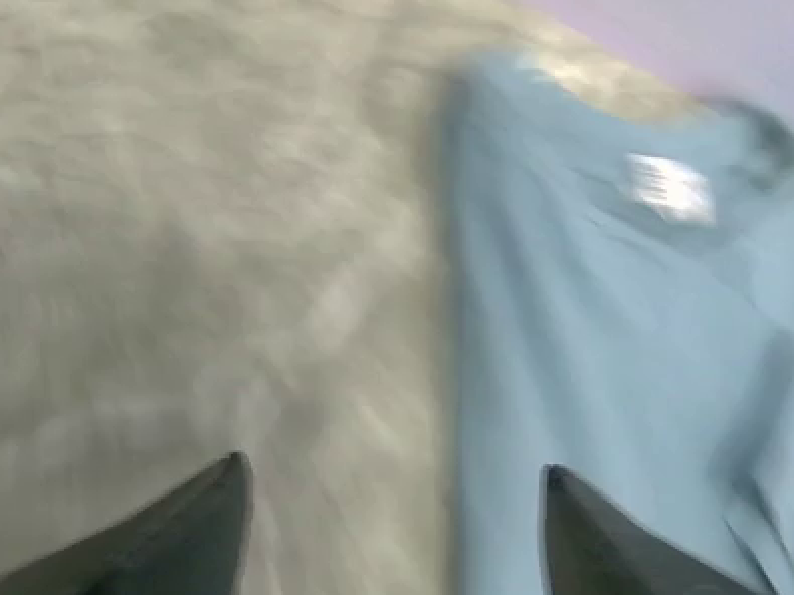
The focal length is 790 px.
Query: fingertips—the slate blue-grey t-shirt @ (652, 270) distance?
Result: Distance from the fingertips to the slate blue-grey t-shirt @ (652, 270): 0.229 metres.
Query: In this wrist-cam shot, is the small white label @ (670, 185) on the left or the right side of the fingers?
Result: The small white label @ (670, 185) lies to the gripper's right.
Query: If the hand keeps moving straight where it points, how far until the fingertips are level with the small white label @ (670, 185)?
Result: The along-axis distance from the fingertips to the small white label @ (670, 185) works out to 0.207 metres.
